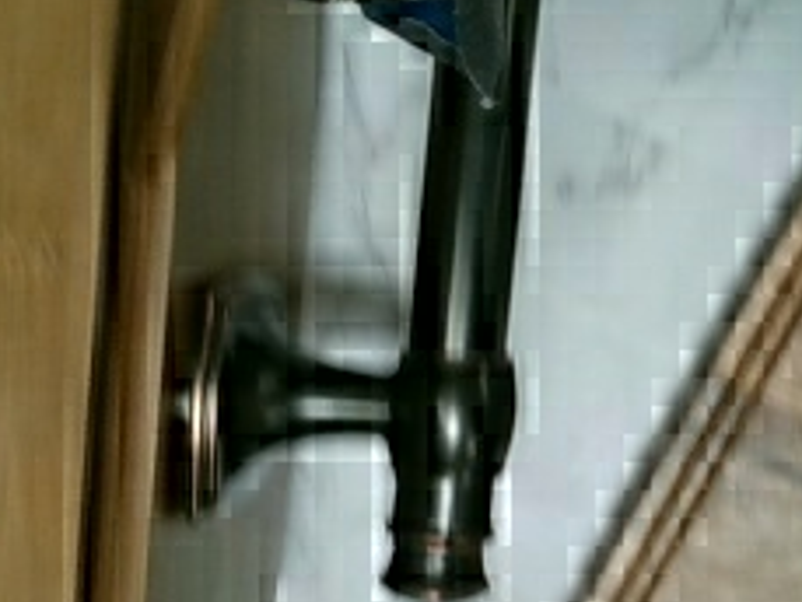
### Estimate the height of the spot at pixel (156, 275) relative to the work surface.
around 111 mm

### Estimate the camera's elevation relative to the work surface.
around 304 mm

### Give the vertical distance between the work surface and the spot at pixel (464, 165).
around 79 mm

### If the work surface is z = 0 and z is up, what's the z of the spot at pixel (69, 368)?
around 125 mm

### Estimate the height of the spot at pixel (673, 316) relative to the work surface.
around 0 mm

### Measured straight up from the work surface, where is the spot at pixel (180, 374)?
around 102 mm

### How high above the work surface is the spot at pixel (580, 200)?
around 0 mm

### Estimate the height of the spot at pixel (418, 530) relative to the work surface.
around 81 mm

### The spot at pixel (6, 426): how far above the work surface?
around 126 mm

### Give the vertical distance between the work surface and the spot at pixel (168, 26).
around 104 mm

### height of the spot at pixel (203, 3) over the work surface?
around 97 mm

